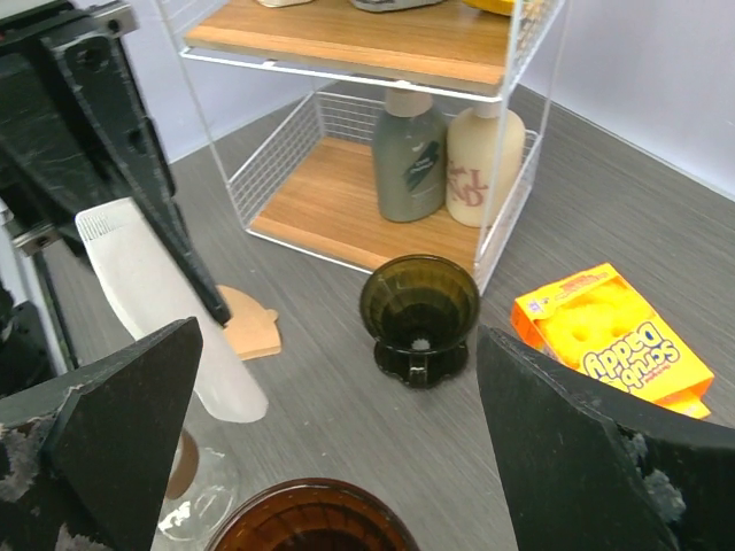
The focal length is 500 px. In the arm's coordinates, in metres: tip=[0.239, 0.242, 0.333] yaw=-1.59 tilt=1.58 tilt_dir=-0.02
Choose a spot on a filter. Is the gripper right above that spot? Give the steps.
Filter: pixel (165, 299)
Going straight down, the gripper lands: below the picture
Offset right in the picture ≈ -0.069 m
Offset up in the picture ≈ 0.034 m
Picture right, in the arm's axes = (cos(yaw), sin(yaw)) = (cos(-1.59), sin(-1.59)) = (-0.019, -1.000)
Picture up, in the arm's axes = (-sin(yaw), cos(yaw)) = (1.000, -0.019)
Move = offset right × picture right + offset up × picture up = -0.069 × (-0.019, -1.000) + 0.034 × (1.000, -0.019) = (0.035, 0.068) m
Goal = tip + move = (0.239, 0.242) + (0.035, 0.068) = (0.274, 0.310) m
Length of the move = √(0.035² + 0.068²) = 0.076 m
Lined up (within 0.02 m)? 0.076 ≥ 0.02, so no
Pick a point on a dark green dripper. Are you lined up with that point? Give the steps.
Dark green dripper: pixel (420, 312)
Going straight down, the gripper lands: below the picture
Offset right in the picture ≈ 0.040 m
Offset up in the picture ≈ 0.207 m
Picture right, in the arm's axes = (cos(yaw), sin(yaw)) = (cos(-1.59), sin(-1.59)) = (-0.019, -1.000)
Picture up, in the arm's axes = (-sin(yaw), cos(yaw)) = (1.000, -0.019)
Move = offset right × picture right + offset up × picture up = 0.040 × (-0.019, -1.000) + 0.207 × (1.000, -0.019) = (0.206, -0.044) m
Goal = tip + move = (0.239, 0.242) + (0.206, -0.044) = (0.445, 0.198) m
Length of the move = √(0.206² + (-0.044)²) = 0.211 m
Lined up (within 0.02 m)? 0.211 ≥ 0.02, so no
